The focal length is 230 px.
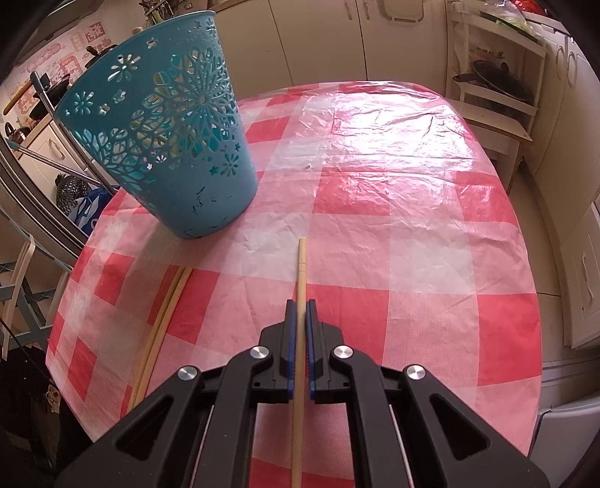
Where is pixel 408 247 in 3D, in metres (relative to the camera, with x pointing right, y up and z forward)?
(0.069, 0.003, 0.137)

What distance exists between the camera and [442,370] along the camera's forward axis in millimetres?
93

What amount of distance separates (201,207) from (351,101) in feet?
0.783

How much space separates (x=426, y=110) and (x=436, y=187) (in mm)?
147

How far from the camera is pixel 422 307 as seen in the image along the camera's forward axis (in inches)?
4.54

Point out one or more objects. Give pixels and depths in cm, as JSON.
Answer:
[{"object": "tablecloth", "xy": [394, 225], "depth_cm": 14.8}, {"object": "teal basket", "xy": [165, 128], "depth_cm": 10.0}]

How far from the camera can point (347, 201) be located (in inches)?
6.66

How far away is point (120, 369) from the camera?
0.418ft

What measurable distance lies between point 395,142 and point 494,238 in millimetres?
132

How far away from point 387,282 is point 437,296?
0.107ft

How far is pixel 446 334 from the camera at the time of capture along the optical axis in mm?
103

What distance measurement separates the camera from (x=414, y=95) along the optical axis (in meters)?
0.240

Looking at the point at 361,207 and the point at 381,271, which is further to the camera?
the point at 361,207

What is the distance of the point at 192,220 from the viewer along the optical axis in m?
0.164

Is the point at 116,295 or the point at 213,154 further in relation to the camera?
the point at 116,295

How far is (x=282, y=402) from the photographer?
0.069m

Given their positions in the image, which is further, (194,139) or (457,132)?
(457,132)

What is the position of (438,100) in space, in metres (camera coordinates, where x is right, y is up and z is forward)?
(0.190, 0.210, 0.226)
